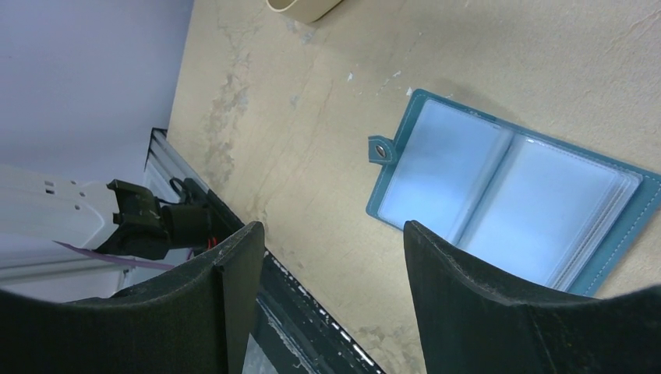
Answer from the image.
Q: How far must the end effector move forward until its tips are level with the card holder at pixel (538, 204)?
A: 0.043 metres.
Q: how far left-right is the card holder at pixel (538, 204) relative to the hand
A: 0.127 metres to the right.
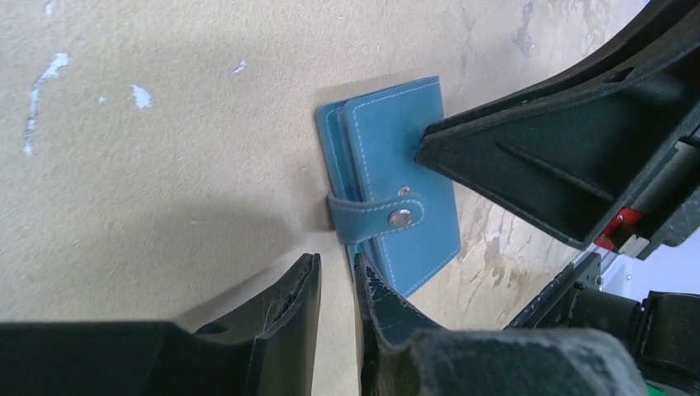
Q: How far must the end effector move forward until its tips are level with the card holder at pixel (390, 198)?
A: 0.028 metres.
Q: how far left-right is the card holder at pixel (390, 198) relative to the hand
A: 0.023 metres to the right.
